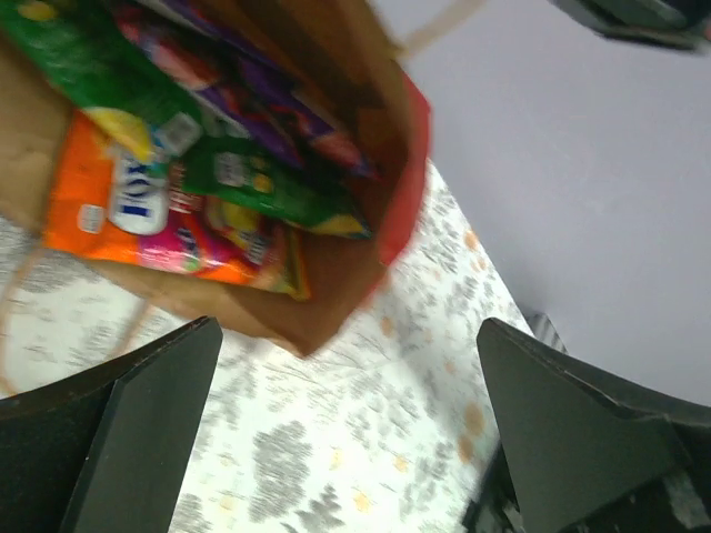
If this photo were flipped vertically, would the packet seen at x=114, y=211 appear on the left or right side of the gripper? left
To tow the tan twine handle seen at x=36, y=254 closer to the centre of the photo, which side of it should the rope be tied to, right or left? right
